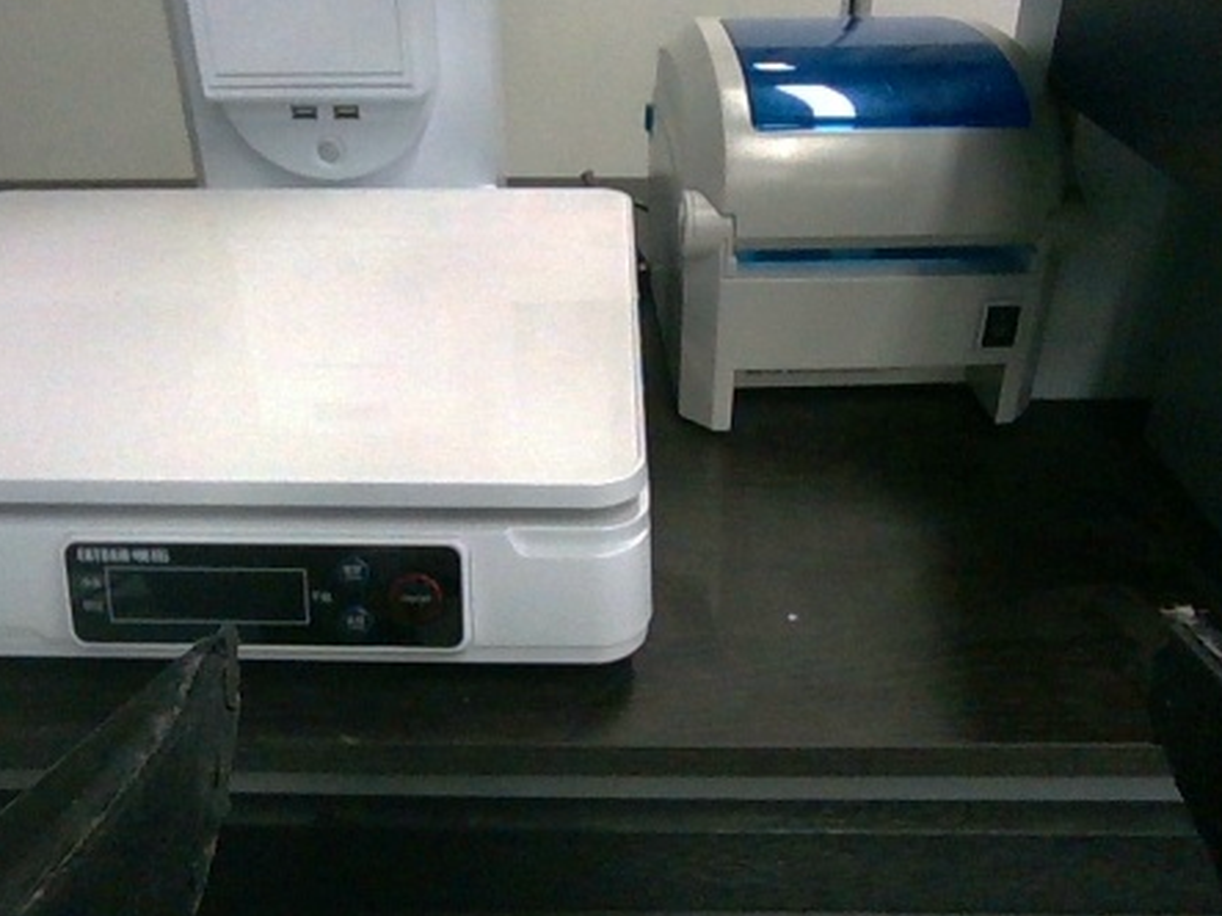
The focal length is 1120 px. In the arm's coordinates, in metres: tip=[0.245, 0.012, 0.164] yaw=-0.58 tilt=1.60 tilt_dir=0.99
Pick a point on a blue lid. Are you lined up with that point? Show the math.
Blue lid: at (873, 86)
Where the gripper would land if lowered vertically: below the picture
Gap right in the picture ~ 0.118 m
Gap up in the picture ~ 0.426 m
Picture right, in the arm's axes = (cos(yaw), sin(yaw)) = (cos(-0.58), sin(-0.58)) = (0.836, -0.548)
Picture up, in the arm's axes = (-sin(yaw), cos(yaw)) = (0.548, 0.836)
Move = gap right * picture right + gap up * picture up = 0.118 * (0.836, -0.548) + 0.426 * (0.548, 0.836) = (0.332, 0.291) m
Target = tip + move = (0.245, 0.012) + (0.332, 0.291) = (0.577, 0.303) m
Length of the move = sqrt(0.332**2 + 0.291**2) = 0.441 m
Lined up (within 0.02 m)? 0.441 >= 0.02, so no
